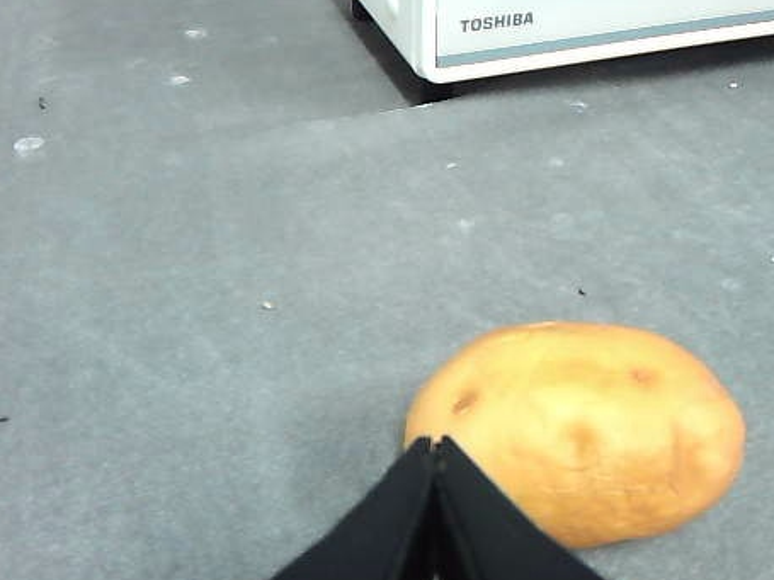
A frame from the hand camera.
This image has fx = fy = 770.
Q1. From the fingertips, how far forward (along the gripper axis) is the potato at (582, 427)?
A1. 65 millimetres

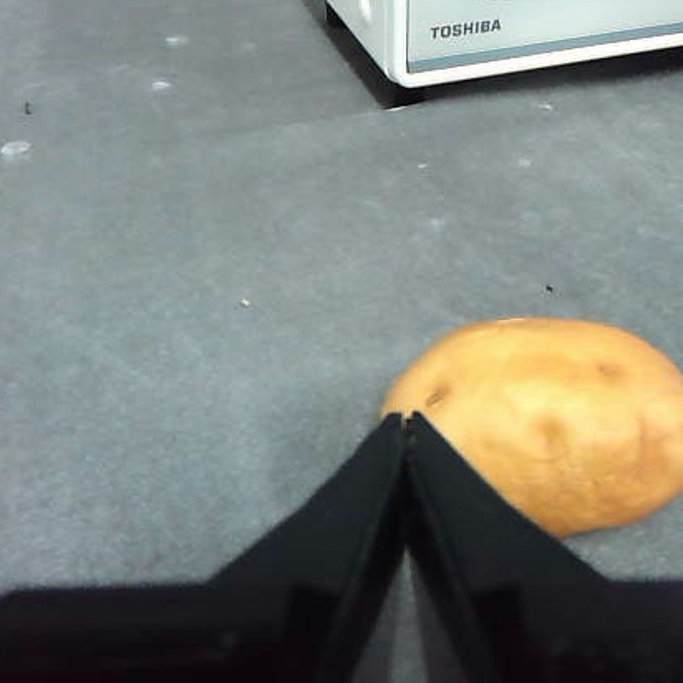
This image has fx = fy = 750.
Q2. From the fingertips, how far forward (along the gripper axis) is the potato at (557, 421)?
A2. 64 millimetres

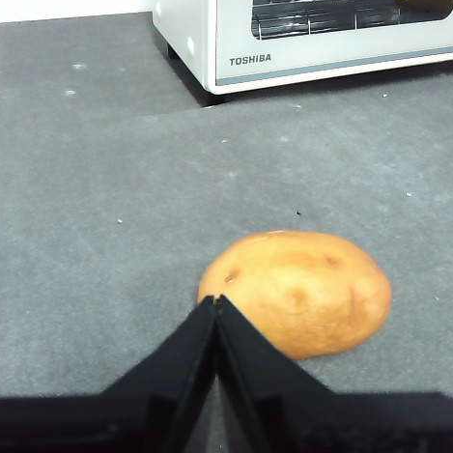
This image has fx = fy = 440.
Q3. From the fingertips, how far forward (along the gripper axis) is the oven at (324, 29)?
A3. 349 millimetres

